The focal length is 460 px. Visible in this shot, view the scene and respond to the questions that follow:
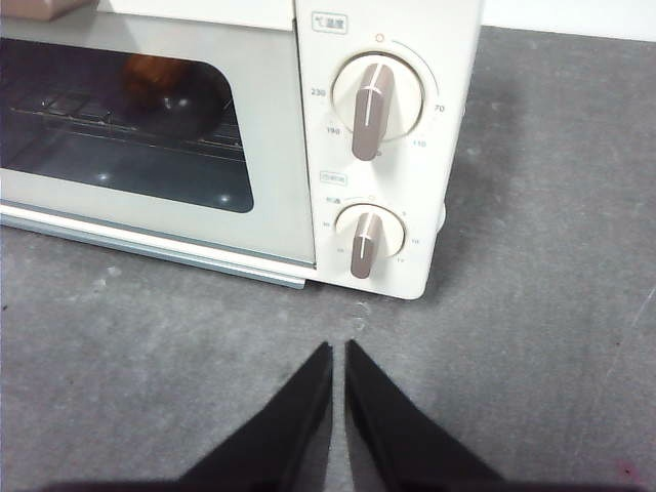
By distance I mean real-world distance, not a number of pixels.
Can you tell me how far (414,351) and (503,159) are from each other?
21.3cm

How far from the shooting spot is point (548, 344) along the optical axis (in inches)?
11.01

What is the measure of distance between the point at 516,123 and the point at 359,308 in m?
0.26

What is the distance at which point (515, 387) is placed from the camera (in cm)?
26.1

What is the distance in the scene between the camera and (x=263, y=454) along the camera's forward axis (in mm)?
71

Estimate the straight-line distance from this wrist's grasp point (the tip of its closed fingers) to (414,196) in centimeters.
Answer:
10.9

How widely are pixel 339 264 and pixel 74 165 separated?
0.558ft

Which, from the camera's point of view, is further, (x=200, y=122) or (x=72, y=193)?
(x=72, y=193)

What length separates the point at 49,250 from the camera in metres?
0.34

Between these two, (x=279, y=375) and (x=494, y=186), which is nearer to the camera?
(x=279, y=375)

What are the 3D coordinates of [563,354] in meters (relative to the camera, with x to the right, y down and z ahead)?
(0.134, 0.065, 0.275)

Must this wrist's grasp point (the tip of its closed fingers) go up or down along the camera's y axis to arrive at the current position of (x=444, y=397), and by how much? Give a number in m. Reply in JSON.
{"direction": "down", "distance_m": 0.055}

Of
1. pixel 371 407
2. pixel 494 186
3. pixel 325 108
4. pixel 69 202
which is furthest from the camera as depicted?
pixel 494 186

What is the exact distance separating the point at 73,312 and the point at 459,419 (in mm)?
246

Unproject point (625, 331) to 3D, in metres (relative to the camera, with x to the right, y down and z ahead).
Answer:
(0.178, 0.053, 0.285)

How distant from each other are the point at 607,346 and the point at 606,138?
231mm

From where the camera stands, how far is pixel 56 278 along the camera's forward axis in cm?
31.8

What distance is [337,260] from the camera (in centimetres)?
26.1

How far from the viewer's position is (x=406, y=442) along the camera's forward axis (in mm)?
74

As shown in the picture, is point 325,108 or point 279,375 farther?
point 279,375

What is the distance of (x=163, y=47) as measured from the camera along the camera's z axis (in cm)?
19.4

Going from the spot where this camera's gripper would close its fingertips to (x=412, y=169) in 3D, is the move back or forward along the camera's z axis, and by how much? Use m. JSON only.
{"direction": "forward", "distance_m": 0.079}

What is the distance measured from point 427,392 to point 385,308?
0.198 ft

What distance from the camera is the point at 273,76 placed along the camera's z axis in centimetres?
19.0

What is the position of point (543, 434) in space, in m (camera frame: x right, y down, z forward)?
(0.109, 0.100, 0.244)

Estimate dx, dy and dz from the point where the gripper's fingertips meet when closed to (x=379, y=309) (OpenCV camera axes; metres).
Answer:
(0.027, 0.012, 0.175)

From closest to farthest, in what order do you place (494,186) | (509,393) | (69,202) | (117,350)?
(509,393) → (117,350) → (69,202) → (494,186)
